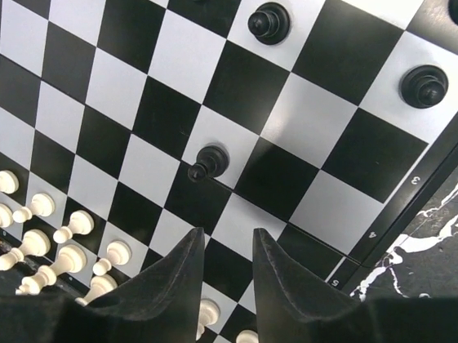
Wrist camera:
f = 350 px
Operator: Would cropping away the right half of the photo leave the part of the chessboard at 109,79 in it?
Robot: yes
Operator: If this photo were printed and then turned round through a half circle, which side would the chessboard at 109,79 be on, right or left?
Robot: right
